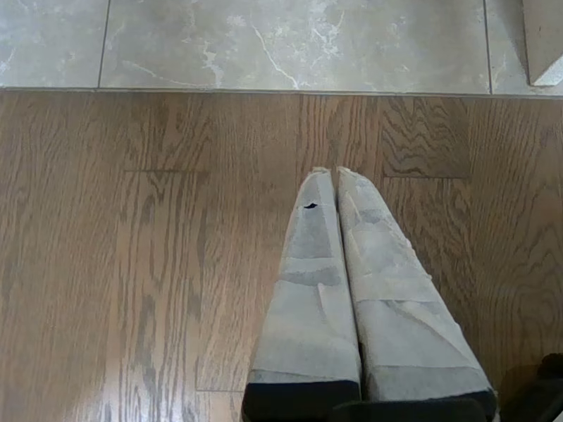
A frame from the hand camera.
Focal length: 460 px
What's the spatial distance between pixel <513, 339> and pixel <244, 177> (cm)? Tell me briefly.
Between pixel <513, 339> and pixel <244, 177>, the distance is 44.7 centimetres.
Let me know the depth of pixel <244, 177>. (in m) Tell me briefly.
The estimated depth of pixel <244, 177> from the camera is 0.685 metres.
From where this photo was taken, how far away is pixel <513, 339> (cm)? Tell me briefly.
The z-distance from the camera to pixel <513, 339> is 62.9 centimetres.
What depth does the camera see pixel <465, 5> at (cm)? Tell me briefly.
Relative to the camera, pixel <465, 5> sits at a depth of 72.8 centimetres.
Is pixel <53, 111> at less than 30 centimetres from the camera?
No.
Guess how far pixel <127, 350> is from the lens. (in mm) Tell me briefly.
The distance from the camera to pixel <127, 350> is 641 millimetres.
